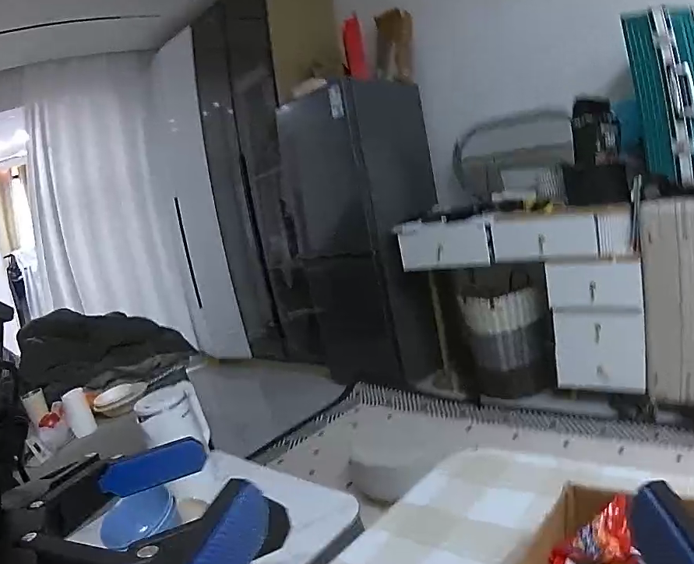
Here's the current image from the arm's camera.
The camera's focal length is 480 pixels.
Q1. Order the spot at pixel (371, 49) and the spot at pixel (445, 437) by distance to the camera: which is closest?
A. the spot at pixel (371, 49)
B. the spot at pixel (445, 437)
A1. B

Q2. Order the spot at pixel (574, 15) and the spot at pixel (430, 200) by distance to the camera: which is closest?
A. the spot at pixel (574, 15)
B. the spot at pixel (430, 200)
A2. A

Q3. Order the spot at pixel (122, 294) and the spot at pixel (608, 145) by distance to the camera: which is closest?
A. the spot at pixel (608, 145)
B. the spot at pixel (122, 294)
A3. A

